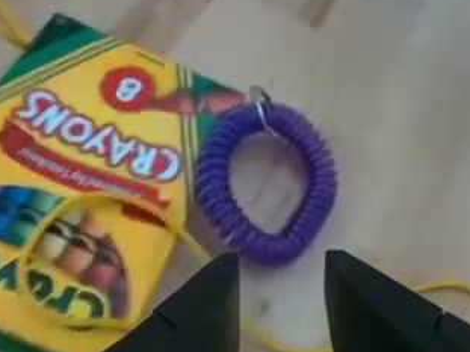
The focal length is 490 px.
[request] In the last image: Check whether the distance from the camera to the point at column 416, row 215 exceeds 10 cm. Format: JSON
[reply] {"value": true}
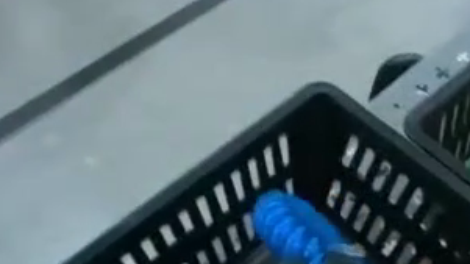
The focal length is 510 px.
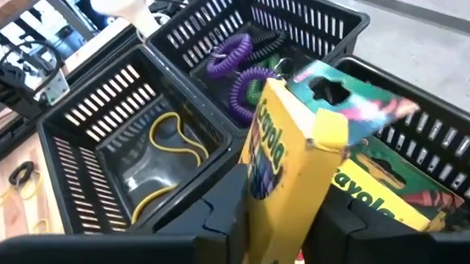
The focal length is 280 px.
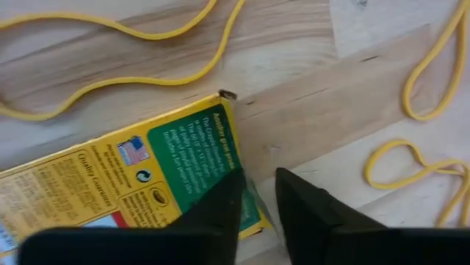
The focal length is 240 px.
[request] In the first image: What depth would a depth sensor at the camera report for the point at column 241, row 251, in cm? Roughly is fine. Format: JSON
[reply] {"value_cm": 14}
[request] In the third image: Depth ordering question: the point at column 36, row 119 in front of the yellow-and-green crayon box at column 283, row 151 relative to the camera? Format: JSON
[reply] {"value": false}
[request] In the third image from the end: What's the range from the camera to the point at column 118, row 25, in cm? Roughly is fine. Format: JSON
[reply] {"value_cm": 174}
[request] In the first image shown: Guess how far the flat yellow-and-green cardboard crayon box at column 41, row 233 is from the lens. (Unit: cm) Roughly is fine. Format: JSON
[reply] {"value_cm": 13}
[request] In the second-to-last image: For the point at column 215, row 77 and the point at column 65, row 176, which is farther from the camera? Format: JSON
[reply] {"value": "point at column 215, row 77"}
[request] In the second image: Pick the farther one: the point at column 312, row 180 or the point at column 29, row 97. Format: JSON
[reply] {"value": "point at column 29, row 97"}
